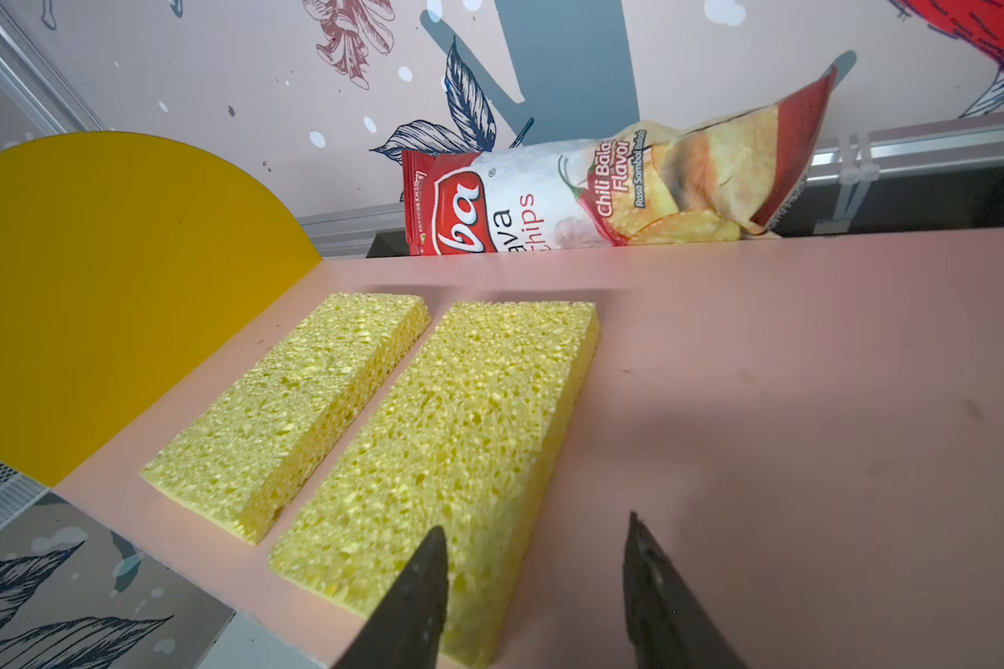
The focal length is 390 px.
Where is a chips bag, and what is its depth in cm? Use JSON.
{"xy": [653, 184], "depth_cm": 19.0}
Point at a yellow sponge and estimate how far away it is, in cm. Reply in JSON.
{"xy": [233, 468], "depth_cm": 15.6}
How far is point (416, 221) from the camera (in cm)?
29.0
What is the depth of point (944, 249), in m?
0.16
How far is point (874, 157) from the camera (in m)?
0.20
